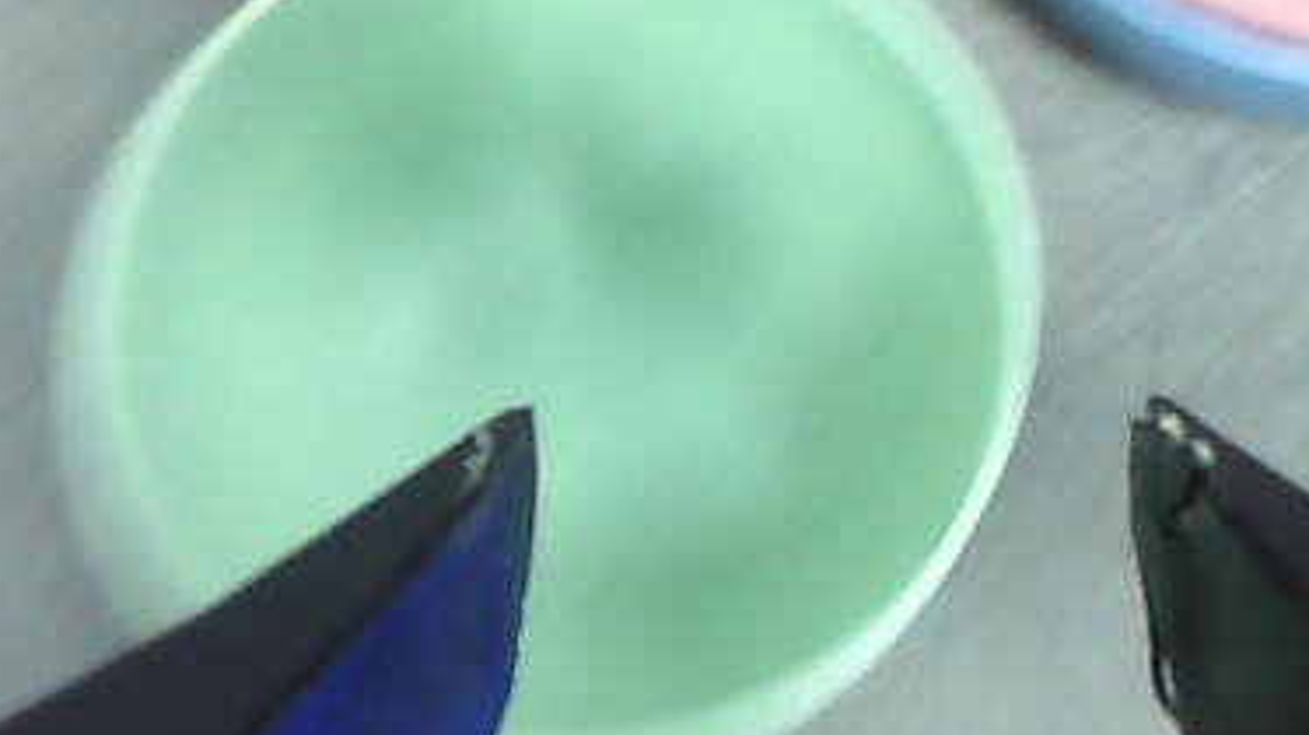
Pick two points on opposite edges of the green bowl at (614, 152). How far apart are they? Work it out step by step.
True size ≈ 15.4 cm
Edges: (148, 112), (973, 521)
Size in pixels = √((973 − 148)² + (521 − 112)²) = 921 px
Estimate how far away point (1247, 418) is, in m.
0.324
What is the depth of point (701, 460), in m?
0.311
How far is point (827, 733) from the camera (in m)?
0.304
